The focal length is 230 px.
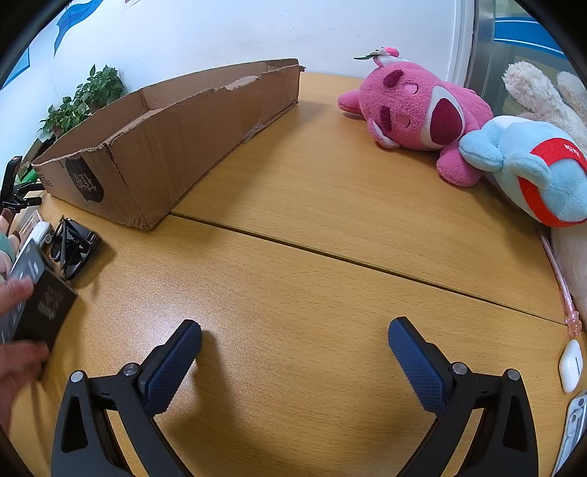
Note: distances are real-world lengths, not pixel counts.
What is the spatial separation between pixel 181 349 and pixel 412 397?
0.119m

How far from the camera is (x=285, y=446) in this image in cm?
7.9

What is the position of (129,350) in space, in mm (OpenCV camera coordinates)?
(-103, 60, 104)

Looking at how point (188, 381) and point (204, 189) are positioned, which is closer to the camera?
point (188, 381)

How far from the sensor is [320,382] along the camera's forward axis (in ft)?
0.326

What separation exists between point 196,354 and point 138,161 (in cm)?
13.0

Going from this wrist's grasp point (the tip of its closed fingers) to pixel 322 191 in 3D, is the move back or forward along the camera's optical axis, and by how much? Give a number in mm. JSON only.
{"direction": "forward", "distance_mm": 53}

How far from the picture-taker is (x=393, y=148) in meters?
0.230

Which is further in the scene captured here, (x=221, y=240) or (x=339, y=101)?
(x=339, y=101)

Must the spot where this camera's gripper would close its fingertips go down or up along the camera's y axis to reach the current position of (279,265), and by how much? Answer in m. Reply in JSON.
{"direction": "up", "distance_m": 0.030}

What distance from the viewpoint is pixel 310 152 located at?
223 mm

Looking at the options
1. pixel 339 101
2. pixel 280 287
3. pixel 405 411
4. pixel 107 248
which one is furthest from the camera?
pixel 339 101

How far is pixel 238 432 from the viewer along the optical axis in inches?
3.29

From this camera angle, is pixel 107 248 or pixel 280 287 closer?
pixel 280 287

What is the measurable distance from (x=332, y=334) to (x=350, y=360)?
1.7 centimetres

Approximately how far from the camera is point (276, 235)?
15.5cm

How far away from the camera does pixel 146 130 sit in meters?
0.111

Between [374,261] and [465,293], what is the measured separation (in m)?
0.074

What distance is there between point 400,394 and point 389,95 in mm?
268

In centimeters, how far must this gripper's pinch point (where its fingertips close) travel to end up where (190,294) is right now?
6.6

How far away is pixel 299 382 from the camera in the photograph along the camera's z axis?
10.0 centimetres

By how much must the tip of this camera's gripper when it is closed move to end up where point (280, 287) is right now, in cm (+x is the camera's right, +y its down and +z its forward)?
(-0.8, -1.7, 0.2)

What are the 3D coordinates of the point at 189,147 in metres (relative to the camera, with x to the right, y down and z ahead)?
(-0.088, -0.091, 0.160)

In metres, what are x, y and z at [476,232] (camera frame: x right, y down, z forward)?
(0.167, -0.020, 0.156)

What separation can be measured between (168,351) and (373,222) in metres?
0.155

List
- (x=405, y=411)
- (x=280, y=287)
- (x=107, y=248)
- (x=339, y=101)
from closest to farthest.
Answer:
(x=405, y=411) → (x=280, y=287) → (x=107, y=248) → (x=339, y=101)

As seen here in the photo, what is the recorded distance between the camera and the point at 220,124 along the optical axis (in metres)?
0.180
